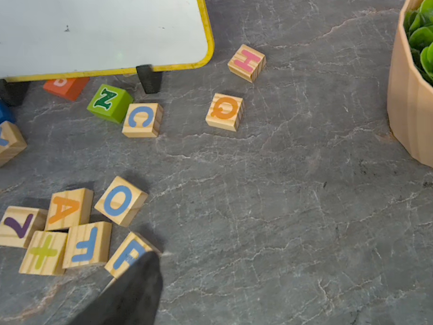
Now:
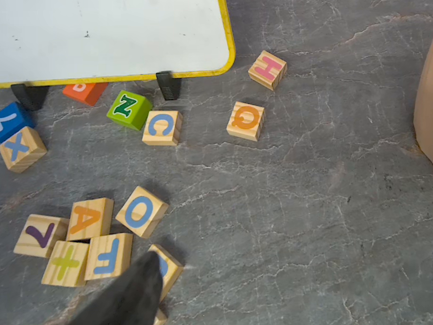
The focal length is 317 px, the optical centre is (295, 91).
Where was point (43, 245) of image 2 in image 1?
[21, 235]
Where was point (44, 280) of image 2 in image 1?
[22, 270]
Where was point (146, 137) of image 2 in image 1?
[126, 129]
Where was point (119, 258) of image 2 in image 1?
[97, 246]
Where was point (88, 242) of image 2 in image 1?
[67, 231]
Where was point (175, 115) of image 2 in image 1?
[155, 107]
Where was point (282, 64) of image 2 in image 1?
[260, 57]
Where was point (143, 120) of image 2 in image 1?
[124, 113]
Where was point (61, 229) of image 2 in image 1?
[40, 220]
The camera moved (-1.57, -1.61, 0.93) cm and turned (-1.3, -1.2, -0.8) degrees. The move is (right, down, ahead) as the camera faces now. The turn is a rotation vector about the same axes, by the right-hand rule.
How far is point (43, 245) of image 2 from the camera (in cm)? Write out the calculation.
Match in image 1: (21, 235)
Lens distortion: small, but non-square pixels can throw off triangulation
Estimated depth ≈ 26.8 cm
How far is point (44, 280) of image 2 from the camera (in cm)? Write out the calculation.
Match in image 1: (22, 270)
Lens distortion: small, but non-square pixels can throw off triangulation
Estimated depth ≈ 25.5 cm
